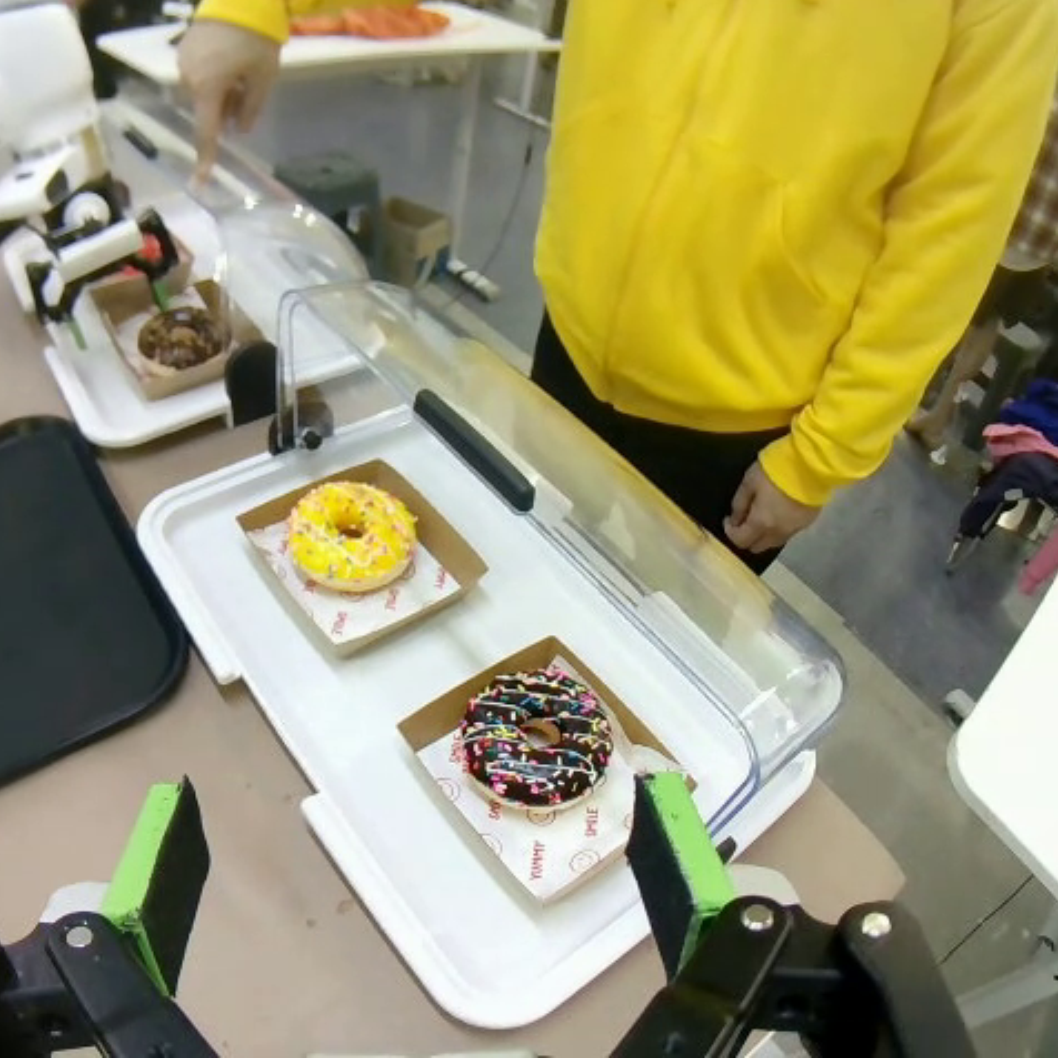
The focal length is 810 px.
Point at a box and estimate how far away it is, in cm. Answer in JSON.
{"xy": [350, 623], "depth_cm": 55.2}
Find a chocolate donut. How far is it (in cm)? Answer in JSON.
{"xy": [178, 336], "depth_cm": 73.1}
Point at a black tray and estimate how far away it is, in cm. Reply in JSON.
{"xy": [5, 625], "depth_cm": 52.2}
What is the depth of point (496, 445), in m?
0.423
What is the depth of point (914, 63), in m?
0.393
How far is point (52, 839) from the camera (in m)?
0.425
